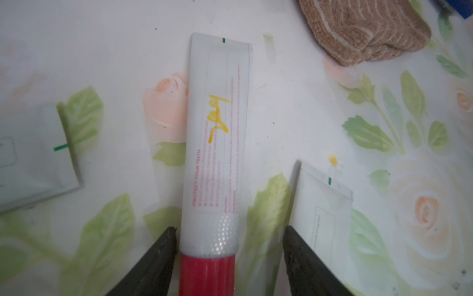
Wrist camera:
Relative to the camera, the white plastic toothpaste tube at (220, 57) sits at a depth of 12.1 cm.
The red cap at (207, 275) appears at a camera distance of 7.9 cm.
The side-to-side move that centers the gripper on the white plastic toothpaste tube at (220, 57) is 0.9 cm to the left.
